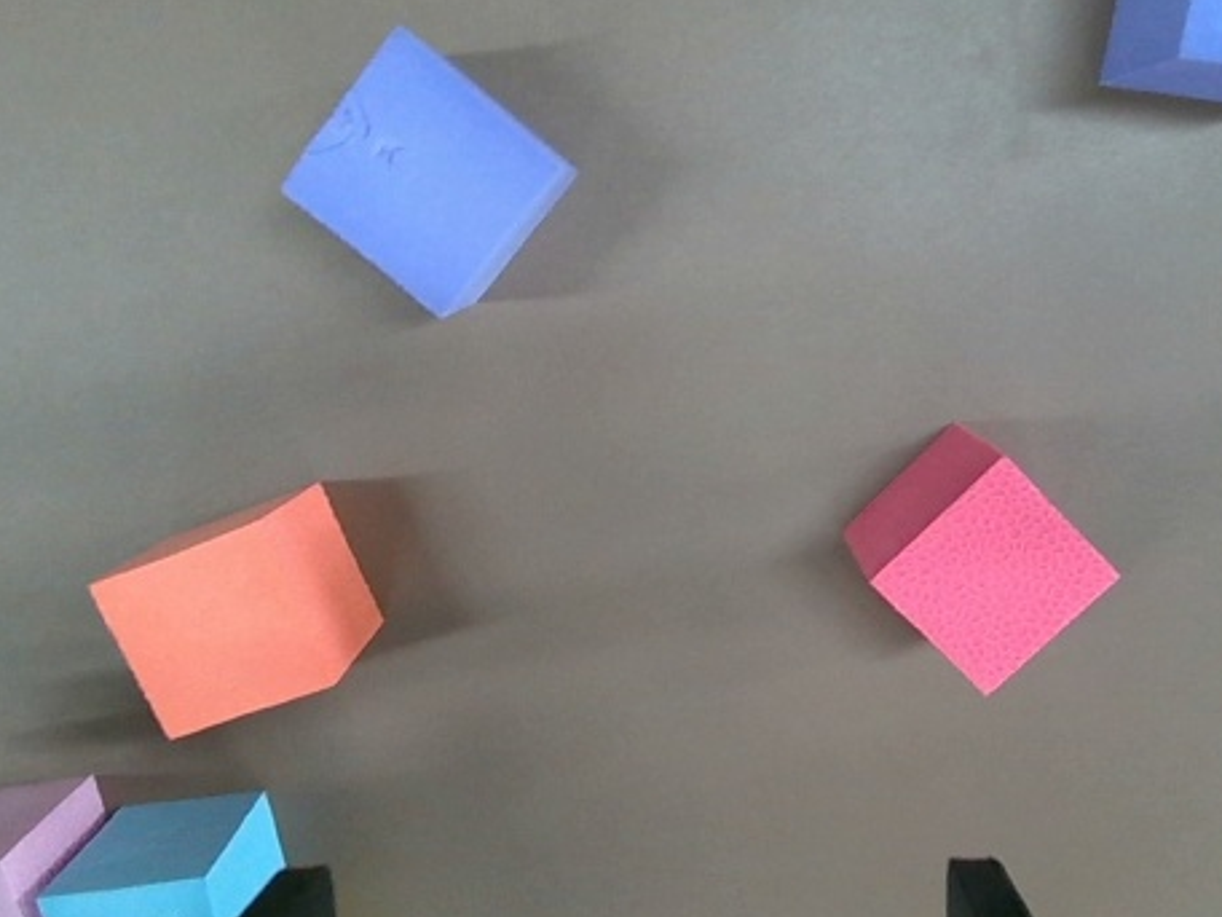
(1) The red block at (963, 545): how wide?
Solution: Approx. 3.1 inches
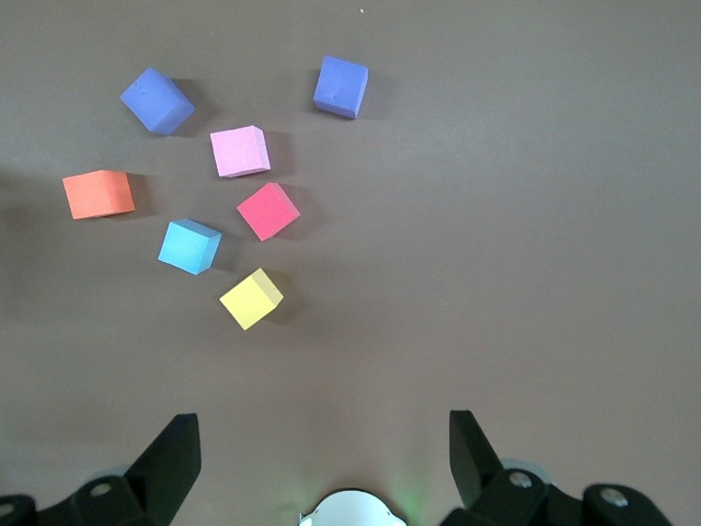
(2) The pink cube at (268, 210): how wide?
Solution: Approx. 2.6 inches
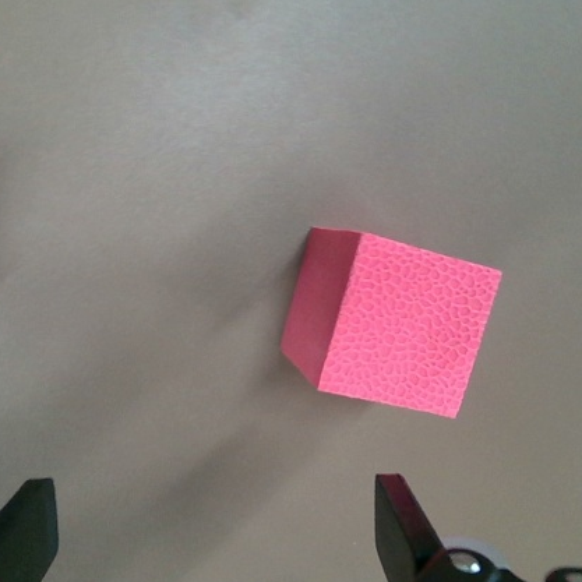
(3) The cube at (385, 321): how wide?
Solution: Approx. 3.2 inches
